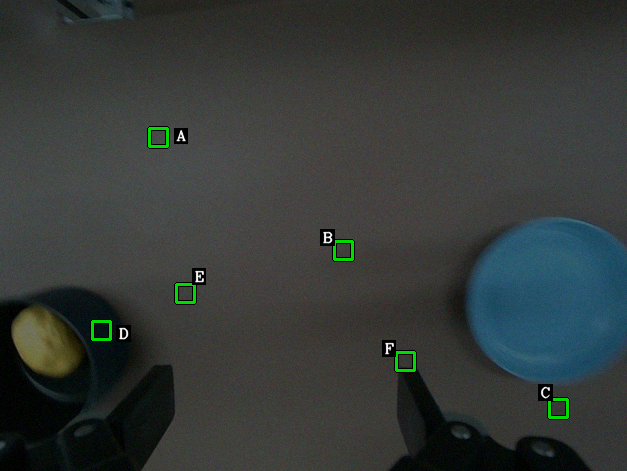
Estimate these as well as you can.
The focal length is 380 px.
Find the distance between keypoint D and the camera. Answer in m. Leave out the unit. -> 0.450
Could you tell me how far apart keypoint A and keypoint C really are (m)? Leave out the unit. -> 0.608
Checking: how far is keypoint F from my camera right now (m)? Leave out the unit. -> 0.484
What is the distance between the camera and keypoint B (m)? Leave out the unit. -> 0.474
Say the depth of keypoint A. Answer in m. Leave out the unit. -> 0.471
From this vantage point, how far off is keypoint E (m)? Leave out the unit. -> 0.488
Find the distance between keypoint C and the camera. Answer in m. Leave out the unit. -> 0.480
